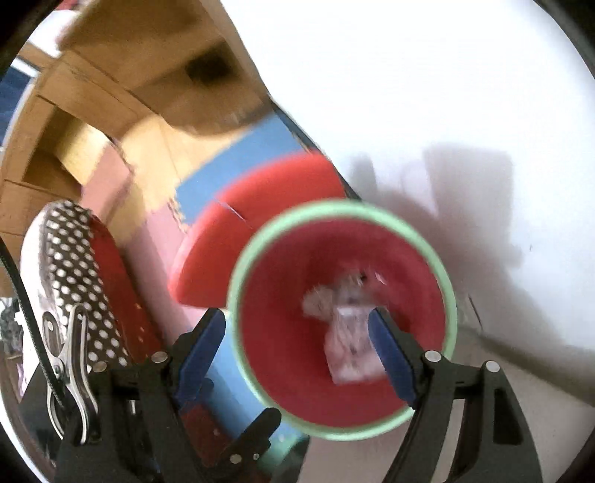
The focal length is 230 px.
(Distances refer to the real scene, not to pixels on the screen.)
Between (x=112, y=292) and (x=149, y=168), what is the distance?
612 mm

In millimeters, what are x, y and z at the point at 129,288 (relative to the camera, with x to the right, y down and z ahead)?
(-786, 181, 831)

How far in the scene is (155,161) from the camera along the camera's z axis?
0.89 metres

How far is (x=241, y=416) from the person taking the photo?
69.0 cm

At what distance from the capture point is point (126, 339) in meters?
0.65

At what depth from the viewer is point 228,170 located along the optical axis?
2.545 ft

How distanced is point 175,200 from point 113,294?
49.2cm

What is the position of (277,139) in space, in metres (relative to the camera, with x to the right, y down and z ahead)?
(-0.082, -0.387, 0.744)

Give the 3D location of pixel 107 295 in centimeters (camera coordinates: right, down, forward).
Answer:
(-79.4, 19.2, 67.7)

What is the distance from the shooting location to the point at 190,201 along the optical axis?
804 millimetres

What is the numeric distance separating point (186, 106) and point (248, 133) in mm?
336

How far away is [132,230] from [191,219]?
0.40m

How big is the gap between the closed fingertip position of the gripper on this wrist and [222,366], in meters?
0.76

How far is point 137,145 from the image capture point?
95.4cm

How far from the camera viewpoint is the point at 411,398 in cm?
6.3

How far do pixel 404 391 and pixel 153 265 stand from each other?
1000 millimetres

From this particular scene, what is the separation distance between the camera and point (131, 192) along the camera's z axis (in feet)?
2.99

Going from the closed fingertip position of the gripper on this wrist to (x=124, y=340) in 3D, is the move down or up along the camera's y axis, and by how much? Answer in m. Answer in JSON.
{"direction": "down", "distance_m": 0.315}

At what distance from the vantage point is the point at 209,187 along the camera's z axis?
78.8cm

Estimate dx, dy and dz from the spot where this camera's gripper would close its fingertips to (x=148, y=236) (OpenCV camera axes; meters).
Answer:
(-0.667, -0.090, 0.716)

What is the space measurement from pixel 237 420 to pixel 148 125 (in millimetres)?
1532

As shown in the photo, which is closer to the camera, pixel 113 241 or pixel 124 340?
pixel 124 340
